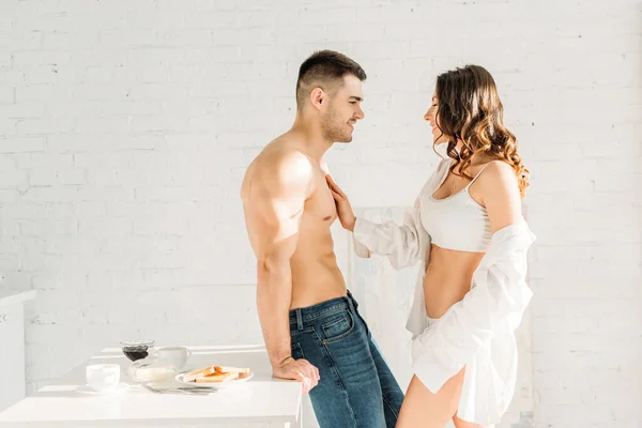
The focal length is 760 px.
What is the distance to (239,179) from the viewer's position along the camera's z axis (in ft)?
12.6

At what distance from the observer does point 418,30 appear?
380cm

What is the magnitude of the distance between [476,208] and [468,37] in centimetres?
167

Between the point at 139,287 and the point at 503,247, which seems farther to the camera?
the point at 139,287

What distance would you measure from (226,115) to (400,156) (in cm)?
91

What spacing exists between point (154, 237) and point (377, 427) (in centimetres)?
194

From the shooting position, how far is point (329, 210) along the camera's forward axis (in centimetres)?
255

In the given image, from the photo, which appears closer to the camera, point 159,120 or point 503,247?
point 503,247

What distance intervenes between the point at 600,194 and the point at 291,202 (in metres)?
2.16

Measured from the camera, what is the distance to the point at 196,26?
3822mm

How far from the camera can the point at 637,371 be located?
152 inches

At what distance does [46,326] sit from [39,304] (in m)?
0.12

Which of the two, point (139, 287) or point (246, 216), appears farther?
point (139, 287)

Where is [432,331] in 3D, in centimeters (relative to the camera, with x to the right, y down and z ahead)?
(36, 38, 242)

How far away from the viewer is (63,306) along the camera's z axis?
12.8 feet

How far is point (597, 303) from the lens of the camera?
12.6 feet

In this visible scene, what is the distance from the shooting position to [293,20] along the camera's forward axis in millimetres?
3805

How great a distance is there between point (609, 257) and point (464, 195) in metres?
1.78

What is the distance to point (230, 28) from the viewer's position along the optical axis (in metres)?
3.81

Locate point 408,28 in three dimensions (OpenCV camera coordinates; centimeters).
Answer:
(44, -93, 380)

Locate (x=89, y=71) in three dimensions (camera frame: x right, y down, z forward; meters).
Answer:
(-1.18, -0.73, 3.86)
